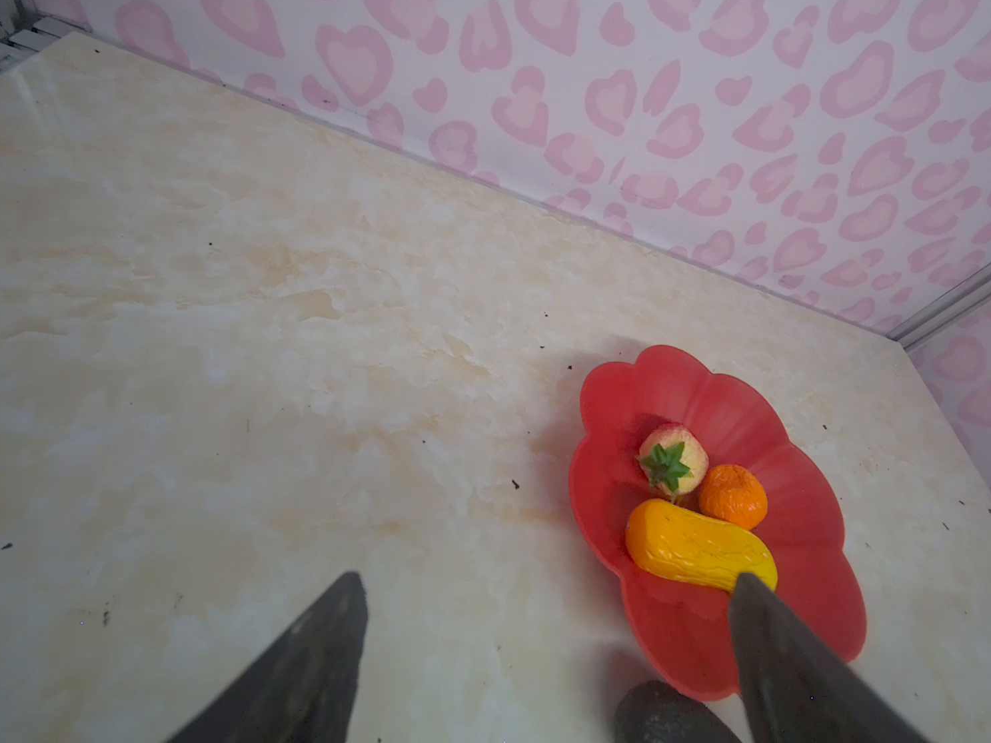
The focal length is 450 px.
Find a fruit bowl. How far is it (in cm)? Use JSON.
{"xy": [651, 391], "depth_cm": 39.3}
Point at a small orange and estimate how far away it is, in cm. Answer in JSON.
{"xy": [731, 494], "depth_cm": 35.1}
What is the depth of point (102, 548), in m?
0.22
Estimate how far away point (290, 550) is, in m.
0.25
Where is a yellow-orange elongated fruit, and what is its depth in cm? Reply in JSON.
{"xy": [687, 547], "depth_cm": 30.4}
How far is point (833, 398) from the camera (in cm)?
56.7
